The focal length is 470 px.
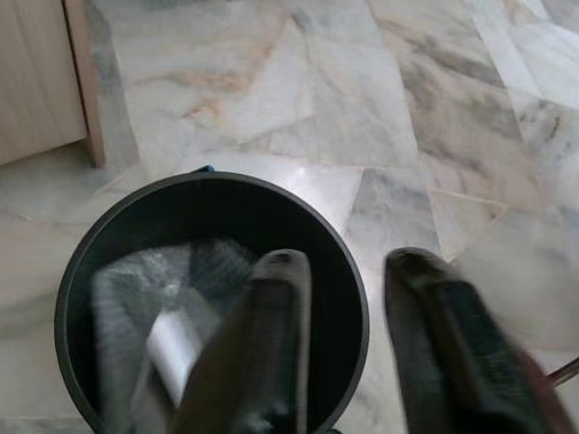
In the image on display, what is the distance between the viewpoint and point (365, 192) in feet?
2.94

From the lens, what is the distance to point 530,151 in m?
1.09

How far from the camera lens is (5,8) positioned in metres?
0.44

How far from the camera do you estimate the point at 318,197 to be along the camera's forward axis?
0.86 m

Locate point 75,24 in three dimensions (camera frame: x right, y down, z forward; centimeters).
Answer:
(-22.1, -19.9, 49.4)

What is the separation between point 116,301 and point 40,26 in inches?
11.50

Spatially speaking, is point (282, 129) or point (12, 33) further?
point (282, 129)

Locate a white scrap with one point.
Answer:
[174,348]

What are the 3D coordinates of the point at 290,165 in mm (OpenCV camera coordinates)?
(2, -96, 871)

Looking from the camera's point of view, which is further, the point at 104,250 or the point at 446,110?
the point at 446,110

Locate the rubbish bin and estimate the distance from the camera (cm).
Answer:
(335, 258), 51.9 cm

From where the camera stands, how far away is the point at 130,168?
77.9 centimetres

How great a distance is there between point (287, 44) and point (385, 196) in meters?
0.38

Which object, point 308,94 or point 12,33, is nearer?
point 12,33

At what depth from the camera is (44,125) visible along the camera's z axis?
60.8 cm

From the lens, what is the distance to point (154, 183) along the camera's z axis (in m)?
0.48

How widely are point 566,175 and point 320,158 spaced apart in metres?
0.65

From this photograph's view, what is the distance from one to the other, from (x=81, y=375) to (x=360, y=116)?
2.392 ft

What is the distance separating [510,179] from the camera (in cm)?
103.7
